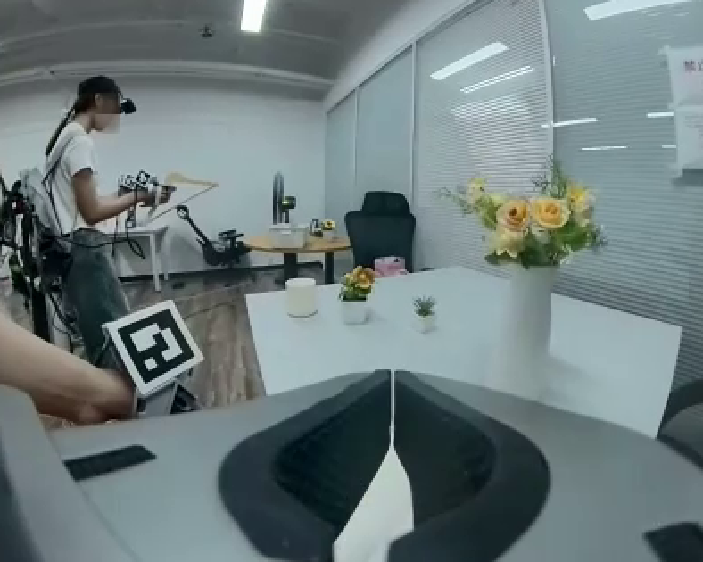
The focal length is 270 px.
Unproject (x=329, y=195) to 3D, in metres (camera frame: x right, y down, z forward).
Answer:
(-0.323, -1.152, 3.547)

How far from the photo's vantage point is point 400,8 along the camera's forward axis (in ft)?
5.272

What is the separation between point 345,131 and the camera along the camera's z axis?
9.470ft

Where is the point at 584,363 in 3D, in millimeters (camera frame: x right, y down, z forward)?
(471, 191, 432)

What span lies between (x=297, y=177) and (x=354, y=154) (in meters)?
1.172

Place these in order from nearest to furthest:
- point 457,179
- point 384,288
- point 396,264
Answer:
point 384,288 < point 457,179 < point 396,264

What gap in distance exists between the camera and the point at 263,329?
0.680m

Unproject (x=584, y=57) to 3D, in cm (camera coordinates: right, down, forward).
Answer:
(94.6, -91.4, 62.1)

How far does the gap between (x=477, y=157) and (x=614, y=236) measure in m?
0.841

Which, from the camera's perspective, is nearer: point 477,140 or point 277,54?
point 477,140

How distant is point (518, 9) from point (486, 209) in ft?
4.938

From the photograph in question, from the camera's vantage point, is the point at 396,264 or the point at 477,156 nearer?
the point at 477,156

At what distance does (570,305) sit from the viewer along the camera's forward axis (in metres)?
0.716

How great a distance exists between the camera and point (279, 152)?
11.250ft

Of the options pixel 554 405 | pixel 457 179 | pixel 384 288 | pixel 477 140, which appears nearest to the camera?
pixel 554 405

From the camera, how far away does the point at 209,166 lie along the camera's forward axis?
322.0 cm

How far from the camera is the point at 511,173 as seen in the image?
3.653ft

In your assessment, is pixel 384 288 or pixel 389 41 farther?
pixel 389 41

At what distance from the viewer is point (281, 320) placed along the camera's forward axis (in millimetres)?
732

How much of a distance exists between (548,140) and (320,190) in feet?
10.482

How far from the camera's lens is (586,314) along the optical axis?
0.637m

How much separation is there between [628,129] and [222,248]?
3.894 m

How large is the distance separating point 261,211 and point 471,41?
3.163 meters
